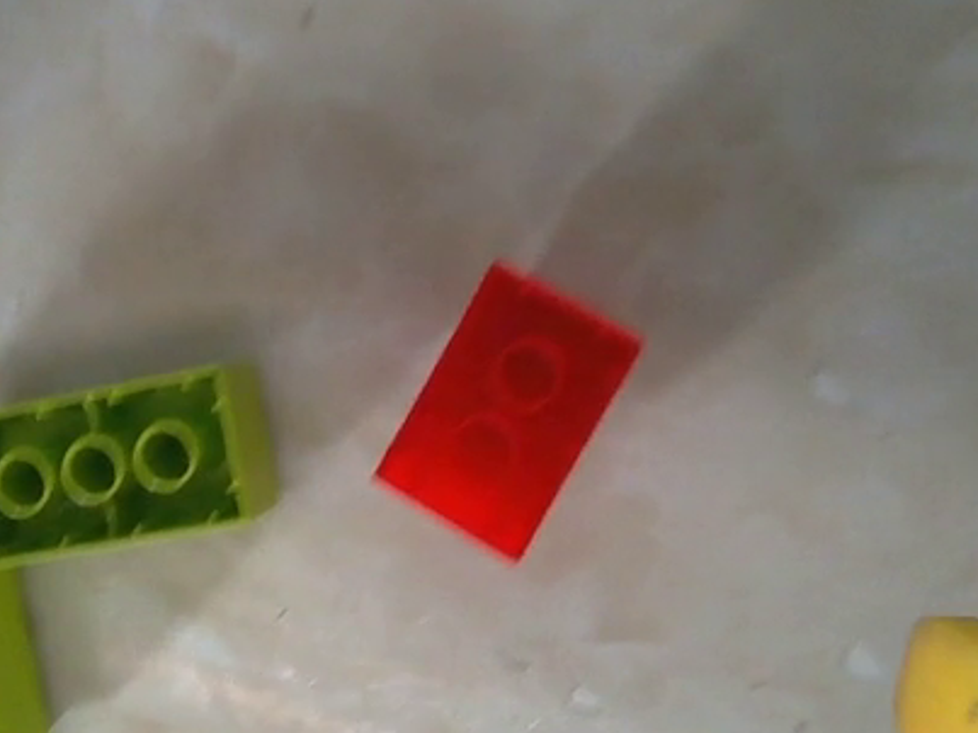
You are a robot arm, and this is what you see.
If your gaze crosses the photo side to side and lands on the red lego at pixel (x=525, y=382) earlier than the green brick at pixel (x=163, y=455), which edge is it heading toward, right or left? left
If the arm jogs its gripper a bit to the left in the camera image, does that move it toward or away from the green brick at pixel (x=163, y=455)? toward
